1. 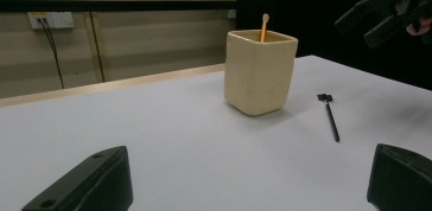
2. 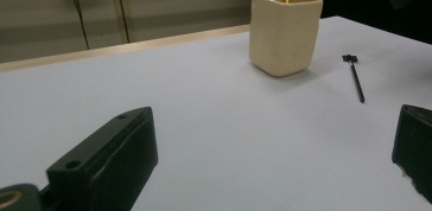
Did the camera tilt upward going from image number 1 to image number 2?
no
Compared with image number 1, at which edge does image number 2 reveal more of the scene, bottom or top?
bottom
